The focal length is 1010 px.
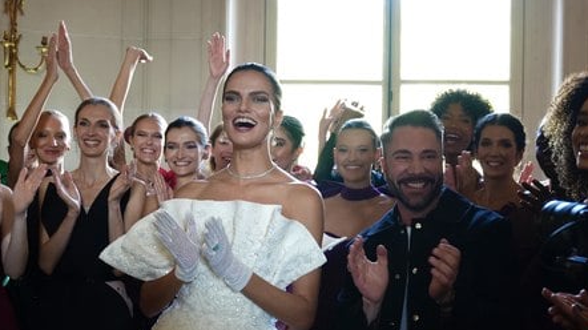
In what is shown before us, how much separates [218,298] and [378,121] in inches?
177

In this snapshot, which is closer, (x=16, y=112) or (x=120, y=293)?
(x=120, y=293)

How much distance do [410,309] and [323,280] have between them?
26.2 inches

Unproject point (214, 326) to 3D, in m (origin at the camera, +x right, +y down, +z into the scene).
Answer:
(-0.22, 0.46, 2.85)

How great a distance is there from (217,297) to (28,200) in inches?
37.7

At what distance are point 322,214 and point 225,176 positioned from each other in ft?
1.09

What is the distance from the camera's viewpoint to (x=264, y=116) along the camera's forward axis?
118 inches

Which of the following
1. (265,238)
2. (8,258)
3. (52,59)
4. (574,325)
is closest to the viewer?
(574,325)

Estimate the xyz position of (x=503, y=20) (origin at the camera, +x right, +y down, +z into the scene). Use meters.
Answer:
(1.49, -1.02, 7.26)

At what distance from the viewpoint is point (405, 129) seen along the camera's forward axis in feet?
10.2

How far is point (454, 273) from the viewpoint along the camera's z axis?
274 centimetres

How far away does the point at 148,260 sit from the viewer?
2.98m

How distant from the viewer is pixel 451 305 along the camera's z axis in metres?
2.92

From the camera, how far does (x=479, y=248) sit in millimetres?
3030

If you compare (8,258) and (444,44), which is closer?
(8,258)

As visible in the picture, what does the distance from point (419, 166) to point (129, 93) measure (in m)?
4.16

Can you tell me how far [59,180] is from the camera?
372 centimetres

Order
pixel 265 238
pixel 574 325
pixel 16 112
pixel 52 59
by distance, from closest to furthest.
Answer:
1. pixel 574 325
2. pixel 265 238
3. pixel 52 59
4. pixel 16 112

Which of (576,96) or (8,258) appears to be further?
(8,258)

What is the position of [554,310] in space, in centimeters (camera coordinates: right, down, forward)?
(56, 31, 215)

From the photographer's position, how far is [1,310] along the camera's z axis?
142 inches

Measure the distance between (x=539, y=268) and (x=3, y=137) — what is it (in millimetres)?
4302

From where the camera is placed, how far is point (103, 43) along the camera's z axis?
22.7 feet
